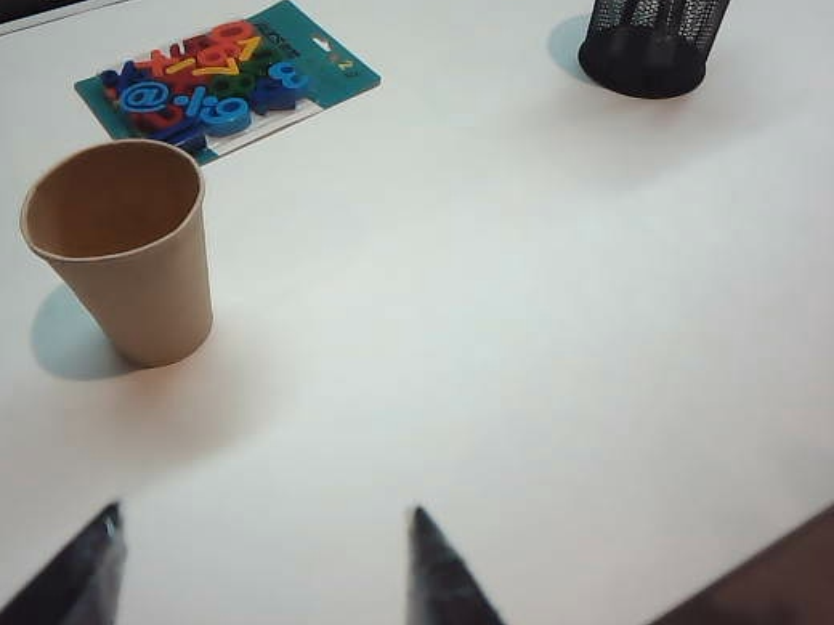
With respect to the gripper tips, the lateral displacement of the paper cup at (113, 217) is 10.0 centimeters left.
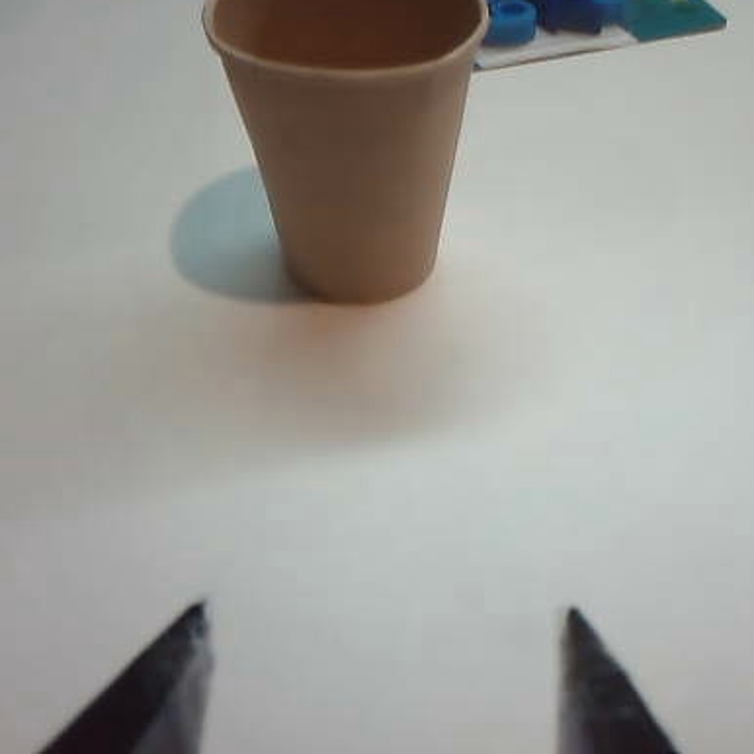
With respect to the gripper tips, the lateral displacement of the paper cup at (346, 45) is 3.2 centimeters left.
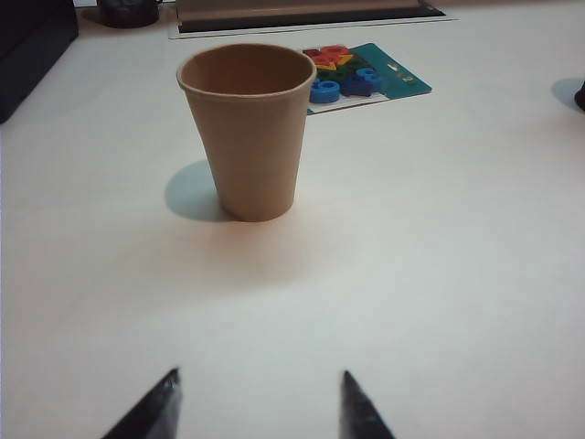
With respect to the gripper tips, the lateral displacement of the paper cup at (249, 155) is 2.1 centimeters left.
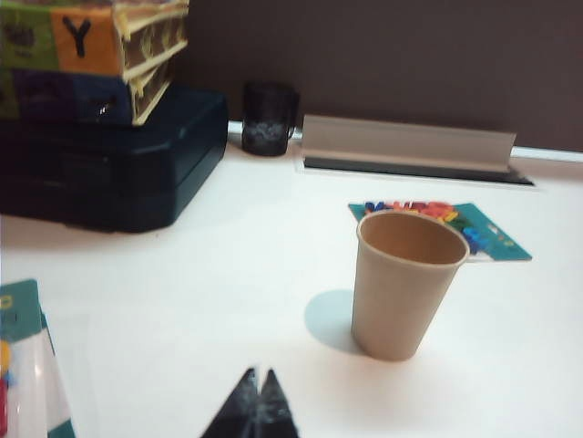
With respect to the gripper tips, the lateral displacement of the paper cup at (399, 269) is 7.1 centimeters right.
